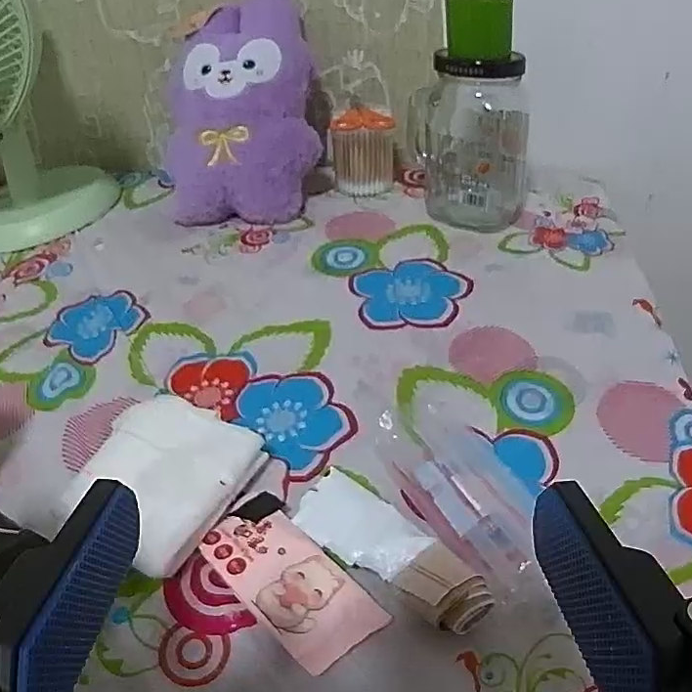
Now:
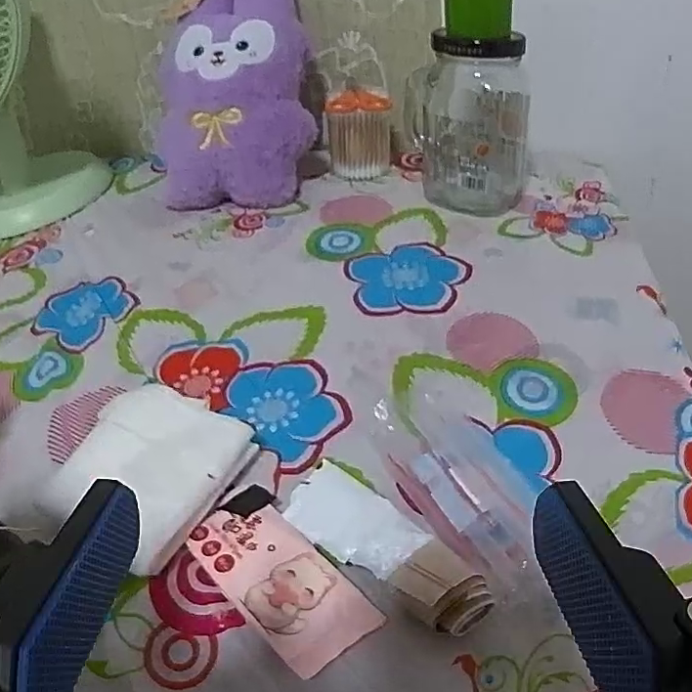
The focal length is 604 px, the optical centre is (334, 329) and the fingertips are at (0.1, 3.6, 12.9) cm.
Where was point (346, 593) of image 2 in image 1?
[353, 594]
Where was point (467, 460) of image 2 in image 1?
[469, 468]
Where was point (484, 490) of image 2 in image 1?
[485, 496]
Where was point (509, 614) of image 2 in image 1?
[509, 614]
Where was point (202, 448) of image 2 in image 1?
[214, 456]
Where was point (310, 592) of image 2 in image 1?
[319, 593]
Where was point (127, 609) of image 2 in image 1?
[142, 610]
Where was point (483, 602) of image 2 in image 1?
[483, 602]
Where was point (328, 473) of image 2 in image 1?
[336, 480]
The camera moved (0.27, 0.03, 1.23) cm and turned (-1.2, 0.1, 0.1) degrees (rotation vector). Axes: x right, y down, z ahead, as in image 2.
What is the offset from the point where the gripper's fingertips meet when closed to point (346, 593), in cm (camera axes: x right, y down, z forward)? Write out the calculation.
In image 1: (353, 594)
Lens distortion: large, but it mostly cancels out here
With the camera's turn undone = (353, 594) rotated by (1.2, -0.1, -0.1) degrees = (352, 579)
Shift in y = 579 − 593 = -14 px
Pixels from centre = 579 − 329 = 250 px
Depth = (focal length × move down − pixels from centre × move ahead) ÷ shift = (604 × 0.03 − 250 × 1.23) ÷ (-14) = (18.12 − 307.5) ÷ (-14) = -289.38 ÷ (-14) = 20.7 cm
Right of the camera ≈ 0.5 cm
Down from the camera ≈ 9.7 cm
From the fingertips = (right, down, depth) − fingertips = (0.5, 9.7, 20.7) − (0.1, 3.6, 12.9) = (0.4, 6.1, 7.8) cm
Between the fingers? no
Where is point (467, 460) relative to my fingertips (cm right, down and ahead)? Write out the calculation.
In image 1: (469, 468)
Lens distortion: small
With the camera's turn undone = (469, 468) rotated by (1.2, -0.1, -0.1) degrees = (468, 454)
Shift in y = 454 − 460 = -6 px, too small to triangulate
Depth ≈ 24.0 cm
Right of the camera ≈ 5.5 cm
Down from the camera ≈ 5.4 cm
From the fingertips = (right, down, depth) − fingertips = (5.5, 5.4, 24.0) − (0.1, 3.6, 12.9) = (5.4, 1.8, 11.1) cm
Between the fingers? no
